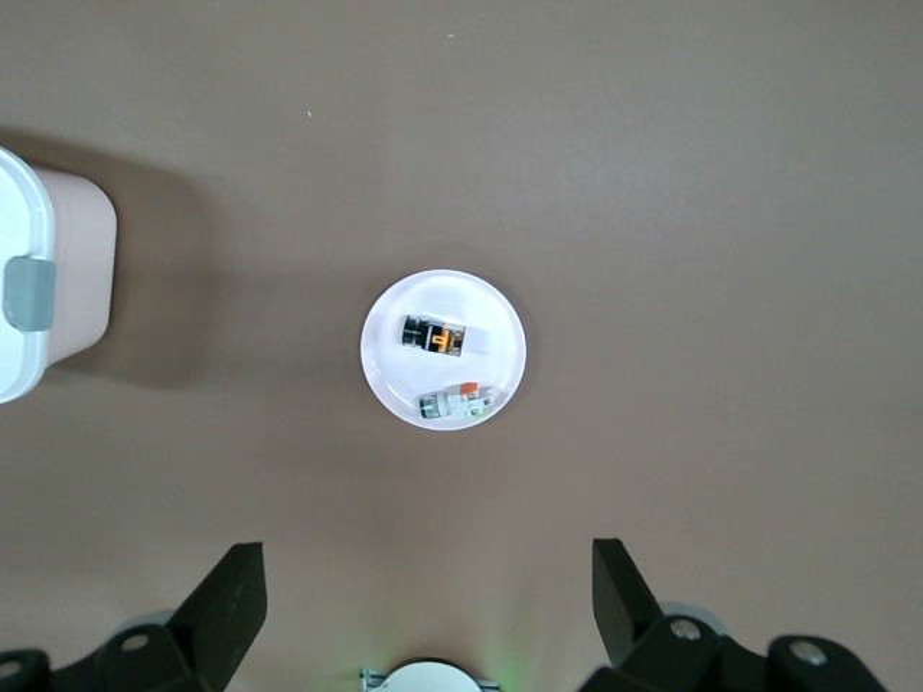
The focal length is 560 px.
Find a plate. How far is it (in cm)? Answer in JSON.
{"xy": [382, 368], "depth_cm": 64.5}
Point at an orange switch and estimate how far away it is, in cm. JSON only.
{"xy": [434, 339], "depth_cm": 63.0}
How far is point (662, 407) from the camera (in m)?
0.65
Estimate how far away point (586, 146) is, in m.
0.58
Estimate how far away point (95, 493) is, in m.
0.70
